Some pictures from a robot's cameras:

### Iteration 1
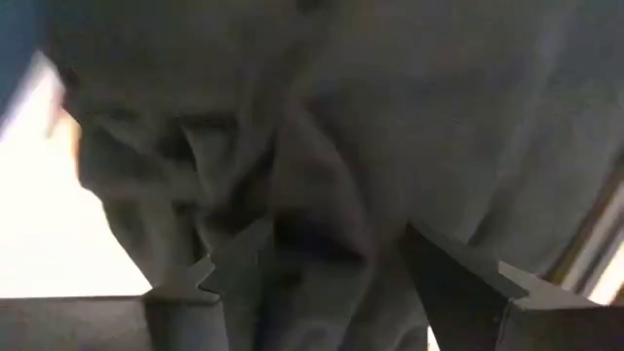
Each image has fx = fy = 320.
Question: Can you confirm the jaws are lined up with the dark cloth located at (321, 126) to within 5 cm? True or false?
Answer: true


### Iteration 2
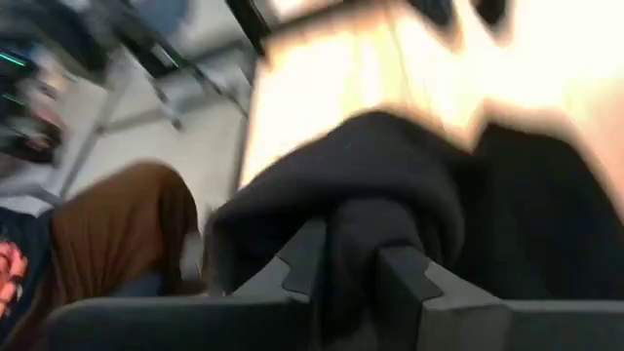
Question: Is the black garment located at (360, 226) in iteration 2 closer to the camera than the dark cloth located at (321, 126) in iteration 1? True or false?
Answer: true

